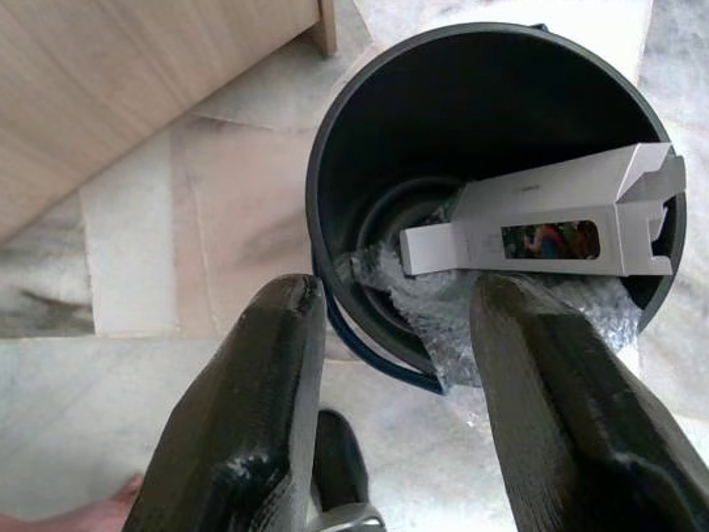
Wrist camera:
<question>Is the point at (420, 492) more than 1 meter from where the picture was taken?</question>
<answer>No.</answer>
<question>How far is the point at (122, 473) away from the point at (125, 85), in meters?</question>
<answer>About 0.44 meters.</answer>
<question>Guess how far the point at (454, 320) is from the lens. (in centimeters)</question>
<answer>About 44 centimeters.</answer>
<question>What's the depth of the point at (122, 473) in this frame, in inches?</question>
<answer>The depth is 25 inches.</answer>
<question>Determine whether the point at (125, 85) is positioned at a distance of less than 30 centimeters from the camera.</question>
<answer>No.</answer>
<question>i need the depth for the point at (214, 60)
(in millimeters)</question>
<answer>The point at (214, 60) sits about 575 millimeters away.</answer>
